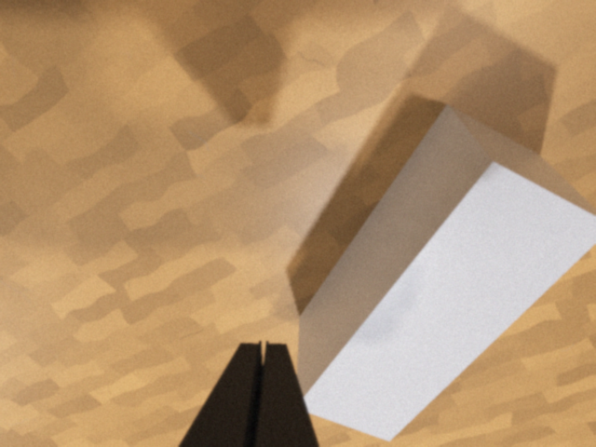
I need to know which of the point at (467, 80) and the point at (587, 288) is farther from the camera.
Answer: point at (587, 288)
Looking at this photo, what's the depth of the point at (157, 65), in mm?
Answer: 148
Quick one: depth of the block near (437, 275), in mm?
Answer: 131
